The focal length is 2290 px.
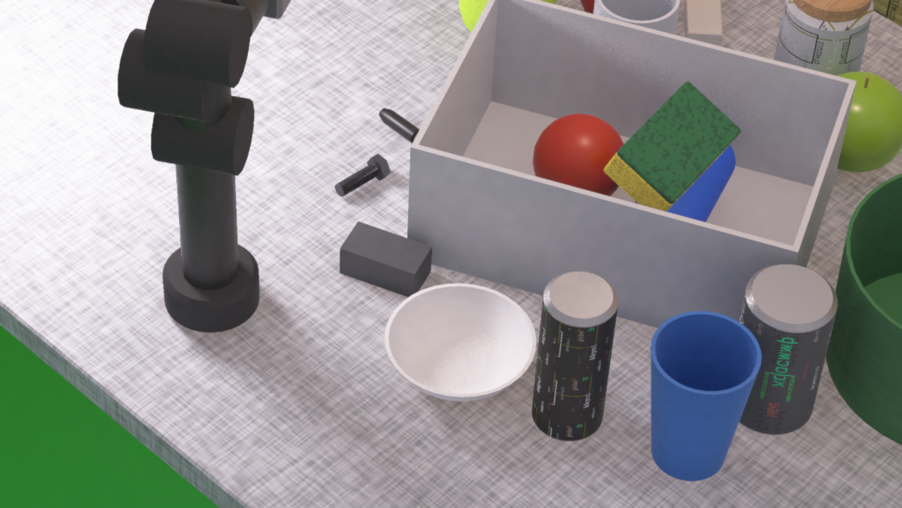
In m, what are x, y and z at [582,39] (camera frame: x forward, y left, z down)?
(1.853, -0.107, -0.174)

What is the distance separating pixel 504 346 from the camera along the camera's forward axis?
1737mm

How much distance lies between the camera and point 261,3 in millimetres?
1655

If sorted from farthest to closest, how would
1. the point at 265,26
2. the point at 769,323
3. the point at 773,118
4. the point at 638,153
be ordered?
the point at 265,26
the point at 773,118
the point at 638,153
the point at 769,323

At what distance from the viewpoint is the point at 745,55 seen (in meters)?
1.81

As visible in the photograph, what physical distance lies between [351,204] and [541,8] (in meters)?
0.22

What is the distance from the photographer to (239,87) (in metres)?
1.94

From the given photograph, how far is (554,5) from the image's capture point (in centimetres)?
184.3

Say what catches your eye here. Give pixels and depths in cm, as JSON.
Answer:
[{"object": "cup", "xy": [692, 414], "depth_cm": 159.7}, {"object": "sponge", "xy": [671, 149], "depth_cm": 173.9}]

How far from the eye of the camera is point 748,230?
184.0cm

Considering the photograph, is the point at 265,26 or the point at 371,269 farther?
the point at 265,26

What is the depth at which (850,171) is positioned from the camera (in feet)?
6.15

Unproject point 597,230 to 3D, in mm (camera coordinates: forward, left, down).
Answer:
(1715, -110, -18)

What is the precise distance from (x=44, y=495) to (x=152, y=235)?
2.319ft

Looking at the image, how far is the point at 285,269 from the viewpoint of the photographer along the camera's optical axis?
1.79 meters

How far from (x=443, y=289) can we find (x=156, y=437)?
24.6cm

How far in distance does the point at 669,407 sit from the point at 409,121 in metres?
0.43

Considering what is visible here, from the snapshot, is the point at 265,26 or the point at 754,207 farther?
the point at 265,26
